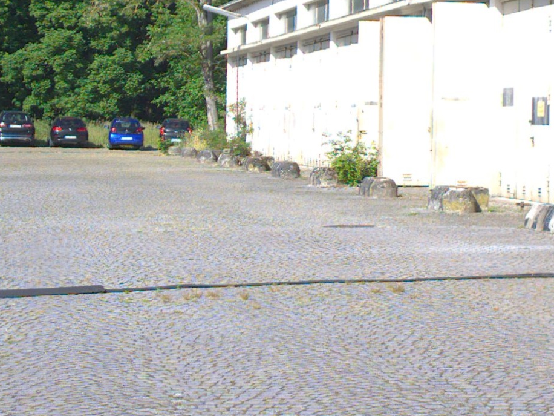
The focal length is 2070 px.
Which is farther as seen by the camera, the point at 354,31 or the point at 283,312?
the point at 354,31

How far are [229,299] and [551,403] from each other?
6588 mm

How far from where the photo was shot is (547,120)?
118ft

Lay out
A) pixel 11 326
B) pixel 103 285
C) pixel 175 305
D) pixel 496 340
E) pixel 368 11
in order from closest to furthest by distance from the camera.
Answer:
pixel 496 340 → pixel 11 326 → pixel 175 305 → pixel 103 285 → pixel 368 11

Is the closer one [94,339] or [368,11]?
[94,339]

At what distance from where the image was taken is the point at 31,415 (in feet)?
35.7

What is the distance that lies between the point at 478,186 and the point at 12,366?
84.4 feet

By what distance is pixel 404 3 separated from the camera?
162ft

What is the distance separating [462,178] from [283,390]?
26.6m

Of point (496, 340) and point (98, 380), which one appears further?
point (496, 340)

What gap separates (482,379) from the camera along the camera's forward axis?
12.3 metres

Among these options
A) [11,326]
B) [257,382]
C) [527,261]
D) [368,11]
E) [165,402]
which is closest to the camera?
[165,402]

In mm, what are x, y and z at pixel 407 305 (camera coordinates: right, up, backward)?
(1055, -784, -16791)

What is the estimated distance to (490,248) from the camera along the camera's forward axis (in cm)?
2341

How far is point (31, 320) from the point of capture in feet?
53.1

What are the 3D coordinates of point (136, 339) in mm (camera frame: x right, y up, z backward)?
(-995, -919, -14655)

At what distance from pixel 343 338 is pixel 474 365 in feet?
6.11

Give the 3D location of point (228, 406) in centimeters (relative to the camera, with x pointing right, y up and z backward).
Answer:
(-26, -106, -1122)

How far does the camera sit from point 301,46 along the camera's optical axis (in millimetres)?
66348

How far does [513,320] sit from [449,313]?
794 millimetres

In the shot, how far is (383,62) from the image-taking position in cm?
4617

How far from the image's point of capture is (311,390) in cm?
1175

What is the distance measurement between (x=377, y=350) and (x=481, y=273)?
6.26m
